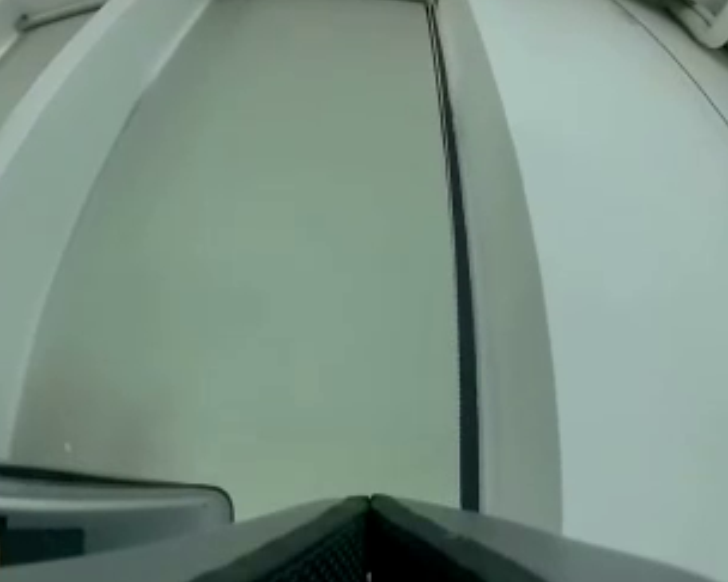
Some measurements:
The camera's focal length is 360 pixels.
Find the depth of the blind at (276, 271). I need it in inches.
Maybe 22.5 in.

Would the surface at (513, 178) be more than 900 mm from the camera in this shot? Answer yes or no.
no

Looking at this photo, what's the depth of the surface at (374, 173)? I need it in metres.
Estimated at 0.679 m.

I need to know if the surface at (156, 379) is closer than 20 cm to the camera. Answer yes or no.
no

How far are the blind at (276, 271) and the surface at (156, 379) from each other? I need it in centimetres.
24.5 cm

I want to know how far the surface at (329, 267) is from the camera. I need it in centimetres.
It's 58.3 cm away.

